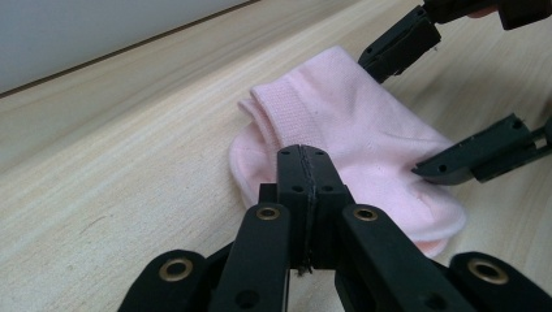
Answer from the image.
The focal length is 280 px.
Would you say the spot at (83, 29) sits under 230 mm away from the camera? (yes/no)
Answer: Yes
Is the gap between the camera and the spot at (220, 206) smaller than 200 mm? (yes/no)
Answer: Yes
Please report the distance between the lens and the spot at (132, 73).
Answer: 150 mm
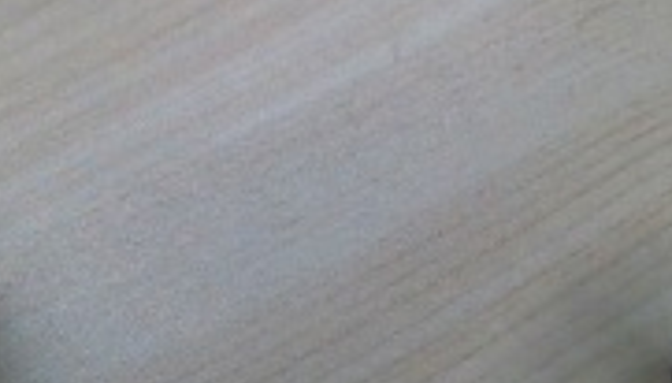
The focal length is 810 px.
Would you say the spot at (206, 102) sits under 49 mm away from the camera? (yes/no)
Answer: No
Is the gap between the camera and the spot at (373, 9) smaller than 60 mm? (yes/no)
Answer: No
Please report the distance between the lens and the spot at (369, 180).
Answer: 112 mm
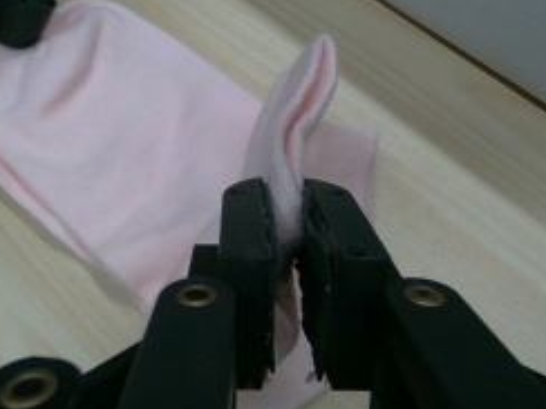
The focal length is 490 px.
Would you say the spot at (30, 184) sits under 78 mm away from the camera? (yes/no)
Answer: No
Is the gap between the camera and the spot at (110, 195) smaller than 200 mm? (yes/no)
Answer: Yes
Please report the distance between the lens and the spot at (399, 65).
Answer: 198 mm
